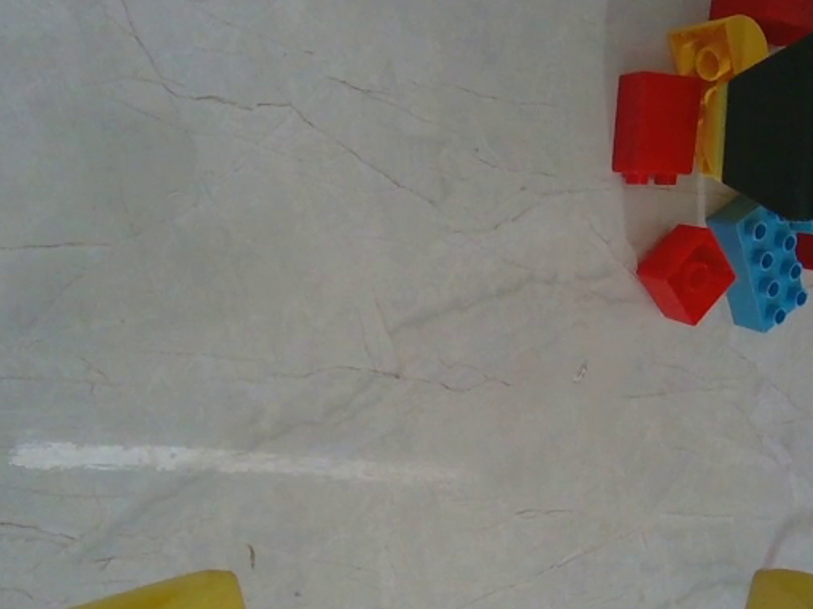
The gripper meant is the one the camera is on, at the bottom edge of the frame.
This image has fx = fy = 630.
What lateral and vertical jog brings the TCP onto the line toward the red lego near (x=660, y=104)? Use a full sentence. Answer: The in-plane displacement between the gripper axis and the red lego near (x=660, y=104) amounts to 0.068 metres to the right and 0.057 metres up.
Compute the distance along the gripper's forward axis from the finger tips to the red lego near (x=660, y=104). Use a full sentence. Answer: The red lego near (x=660, y=104) lies ahead of the gripper tips, along the gripper axis, by 0.201 metres.
In the approach direction, what's the distance between the fingertips and the blue lego near (x=756, y=236)? Use a full sentence. Answer: Counting only the direction the gripper points, the blue lego near (x=756, y=236) is ahead of the jaw tips by 0.218 metres.
how far left or right do the fingers have to go to be in line with the blue lego near (x=756, y=236)
Use a full sentence. Answer: Lining my fingers up with the blue lego near (x=756, y=236) takes a sideways move of 0.124 metres to the right.
